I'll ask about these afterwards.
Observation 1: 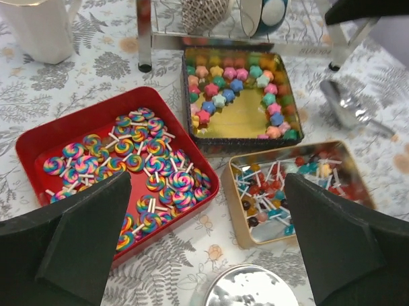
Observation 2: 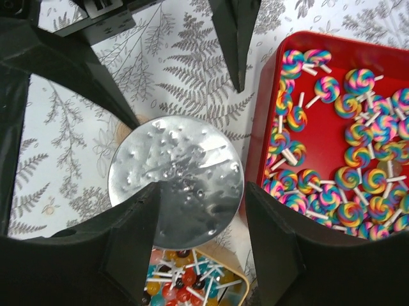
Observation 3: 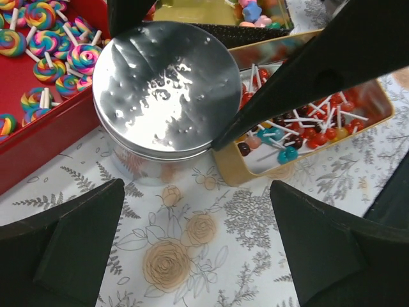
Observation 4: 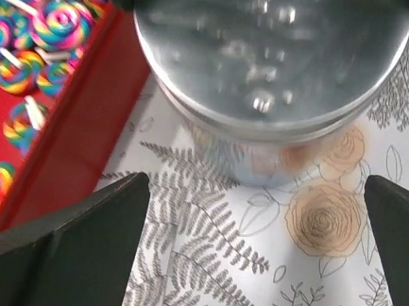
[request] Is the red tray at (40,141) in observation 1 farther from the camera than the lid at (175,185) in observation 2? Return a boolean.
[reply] true
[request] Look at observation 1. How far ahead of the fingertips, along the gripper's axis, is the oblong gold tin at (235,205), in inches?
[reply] 3.1 inches
